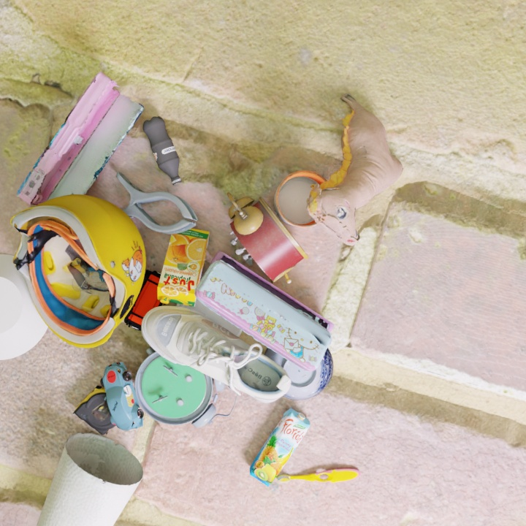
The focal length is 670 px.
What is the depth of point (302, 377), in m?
1.038
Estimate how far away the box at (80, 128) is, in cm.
104.8
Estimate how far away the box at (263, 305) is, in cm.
101.1
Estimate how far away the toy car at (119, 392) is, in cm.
104.7
